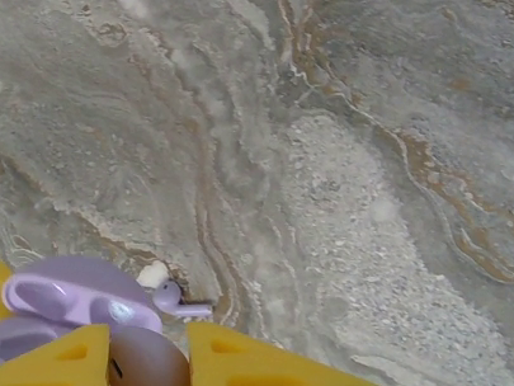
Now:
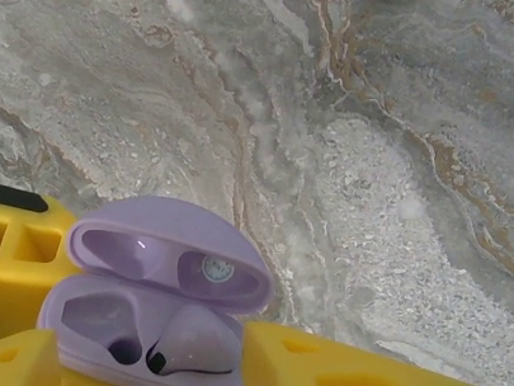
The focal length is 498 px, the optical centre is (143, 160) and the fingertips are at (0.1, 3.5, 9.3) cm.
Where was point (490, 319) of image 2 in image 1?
[471, 328]
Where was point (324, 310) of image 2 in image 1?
[295, 325]
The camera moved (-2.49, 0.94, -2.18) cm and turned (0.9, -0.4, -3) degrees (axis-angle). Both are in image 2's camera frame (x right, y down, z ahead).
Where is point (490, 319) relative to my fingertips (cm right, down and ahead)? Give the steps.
Same point in image 1: (471, 328)
Lens distortion: small
Without the rotation = (471, 328) rotated by (-0.9, 0.4, 3) degrees = (468, 355)
Parallax in y = 355 − 319 = 36 px
Pixels from centre = 355 − 160 = 195 px
Depth = (focal length × move down − pixels from centre × move ahead) ÷ parallax = (498 × 0.94 − 195 × (-2.18)) ÷ 36 = (468.12 − (-425.1)) ÷ 36 = 893.22 ÷ 36 = 24.8 cm
Right of the camera ≈ 17.5 cm
Down from the camera ≈ 8.0 cm
Offset = (right, down, depth) − fingertips = (17.5, 8.0, 24.8) − (0.1, 3.5, 9.3) = (17.4, 4.5, 15.5) cm
Would closing now pinch that exact spot? no
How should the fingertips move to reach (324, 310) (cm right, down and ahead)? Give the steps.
Same point in image 1: (295, 325)
Lens distortion: small
Without the rotation = (295, 325) rotated by (-0.9, 0.4, 3) degrees = (291, 342)
Parallax in x = 291 − 324 = -33 px
Pixels from centre = 291 − 143 = 148 px
Depth = (focal length × move right − pixels from centre × move ahead) ÷ parallax = (498 × (-2.49) − 148 × (-2.18)) ÷ (-33) = (-1240.02 − (-322.64)) ÷ (-33) = -917.38 ÷ (-33) = 27.8 cm
Right of the camera ≈ 10.2 cm
Down from the camera ≈ 8.5 cm
Offset = (right, down, depth) − fingertips = (10.2, 8.5, 27.8) − (0.1, 3.5, 9.3) = (10.1, 5.0, 18.5) cm
Would closing now pinch that exact spot? no
